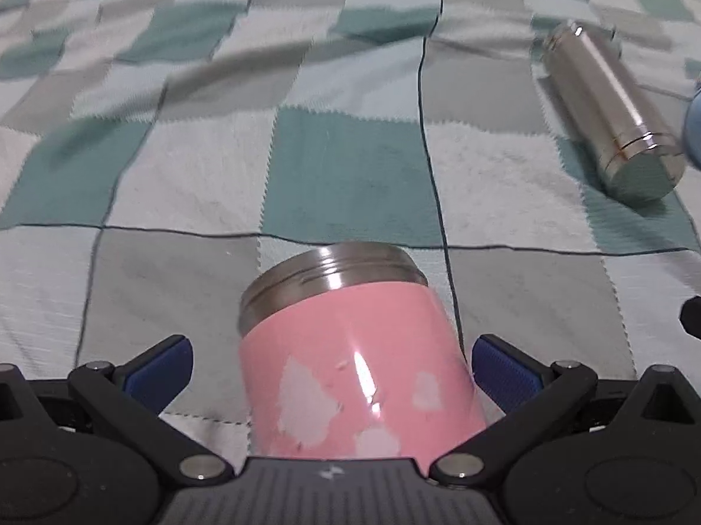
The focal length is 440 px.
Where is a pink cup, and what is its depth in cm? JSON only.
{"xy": [353, 362], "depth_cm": 11.8}
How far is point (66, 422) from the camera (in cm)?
8.2
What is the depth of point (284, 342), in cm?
12.8
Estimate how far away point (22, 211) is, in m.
0.25
